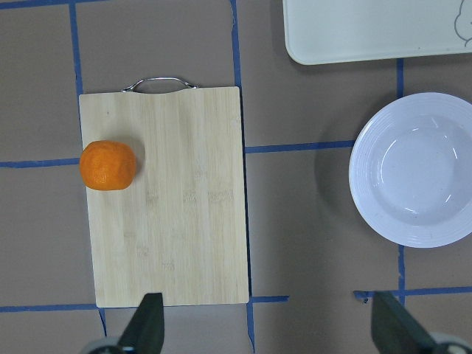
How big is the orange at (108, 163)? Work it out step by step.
Physical size ~ 6.7 cm
Edges: (108, 140), (108, 189)
Size in the image = 189 - 140 = 49 px
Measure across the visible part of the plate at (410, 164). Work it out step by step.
Physical size ~ 21.7 cm
Edges: (410, 95), (410, 245)
Size in the image = 245 - 95 = 150 px
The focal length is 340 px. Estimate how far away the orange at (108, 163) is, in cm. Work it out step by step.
Distance = focal length * physical size / size in the image = 340 * 6.7 / 49 = 46.5 cm
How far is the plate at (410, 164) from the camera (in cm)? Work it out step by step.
Distance = focal length * physical size / size in the image = 340 * 21.7 / 150 = 49.2 cm
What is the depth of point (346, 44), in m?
0.504
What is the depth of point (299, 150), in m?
0.521
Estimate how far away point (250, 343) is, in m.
0.552
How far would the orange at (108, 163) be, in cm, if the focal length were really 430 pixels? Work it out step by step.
Distance = focal length * physical size / size in the image = 430 * 6.7 / 49 = 58.8 cm
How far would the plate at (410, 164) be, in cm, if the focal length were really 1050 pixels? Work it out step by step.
Distance = focal length * physical size / size in the image = 1050 * 21.7 / 150 = 151.9 cm
